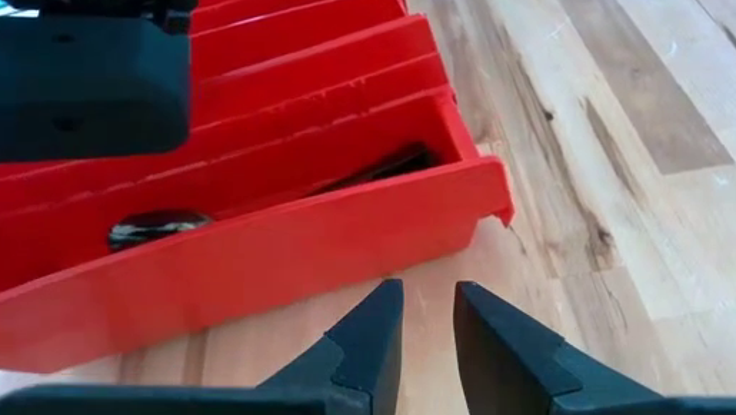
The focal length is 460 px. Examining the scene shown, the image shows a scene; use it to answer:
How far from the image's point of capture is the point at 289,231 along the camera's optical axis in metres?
0.213

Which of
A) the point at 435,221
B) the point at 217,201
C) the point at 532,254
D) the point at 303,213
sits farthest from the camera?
the point at 217,201

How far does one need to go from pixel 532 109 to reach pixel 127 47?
0.281 meters

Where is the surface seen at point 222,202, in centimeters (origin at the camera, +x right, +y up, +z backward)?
(-9.7, 0.3, -31.3)

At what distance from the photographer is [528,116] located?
1.112 ft

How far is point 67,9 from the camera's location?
17.2cm

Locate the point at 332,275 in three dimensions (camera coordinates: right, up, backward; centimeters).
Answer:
(-2.0, -3.8, -26.1)

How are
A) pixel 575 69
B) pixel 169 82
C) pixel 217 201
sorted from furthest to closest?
1. pixel 575 69
2. pixel 217 201
3. pixel 169 82

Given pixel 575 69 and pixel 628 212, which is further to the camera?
pixel 575 69

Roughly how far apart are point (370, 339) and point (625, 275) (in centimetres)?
22.9

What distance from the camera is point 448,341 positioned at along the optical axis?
9.94 inches

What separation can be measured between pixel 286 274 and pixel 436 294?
0.089 meters

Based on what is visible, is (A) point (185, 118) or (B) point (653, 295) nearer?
(A) point (185, 118)

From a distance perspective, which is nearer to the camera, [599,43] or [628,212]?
[628,212]

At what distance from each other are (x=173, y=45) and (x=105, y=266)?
0.335 feet

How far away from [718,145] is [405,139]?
7.91 inches

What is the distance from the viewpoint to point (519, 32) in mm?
403

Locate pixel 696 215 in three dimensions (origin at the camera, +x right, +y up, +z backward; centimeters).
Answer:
(19.3, -0.5, -26.2)

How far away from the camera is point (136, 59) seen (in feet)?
0.456

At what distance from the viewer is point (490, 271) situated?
0.272 m

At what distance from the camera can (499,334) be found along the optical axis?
7.5 cm

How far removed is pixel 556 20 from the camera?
0.401 m

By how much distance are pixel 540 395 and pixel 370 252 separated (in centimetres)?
19.3
